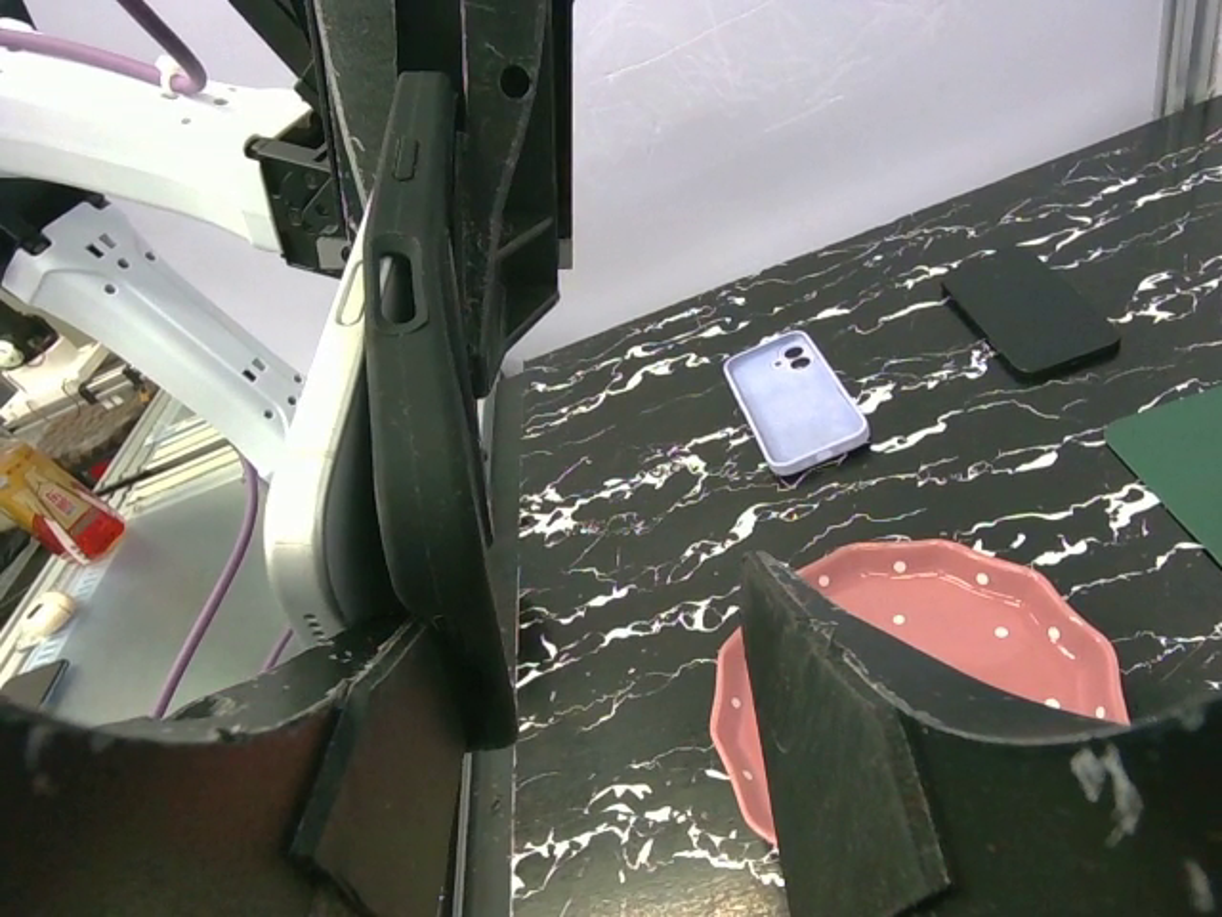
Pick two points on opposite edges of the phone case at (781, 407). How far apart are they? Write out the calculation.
Physical size ≈ 7.6 cm
Edges: (750, 423), (839, 380)
Size in pixels = sqrt((839 - 750)^2 + (423 - 380)^2) = 99 px
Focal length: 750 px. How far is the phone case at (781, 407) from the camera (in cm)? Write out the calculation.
Distance = focal length * physical size / size in pixels = 750 * 7.6 / 99 = 57.6 cm
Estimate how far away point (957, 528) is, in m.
0.45
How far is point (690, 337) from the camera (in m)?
0.71
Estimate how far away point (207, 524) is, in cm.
79.2
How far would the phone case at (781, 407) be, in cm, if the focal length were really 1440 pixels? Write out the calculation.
Distance = focal length * physical size / size in pixels = 1440 * 7.6 / 99 = 110.5 cm
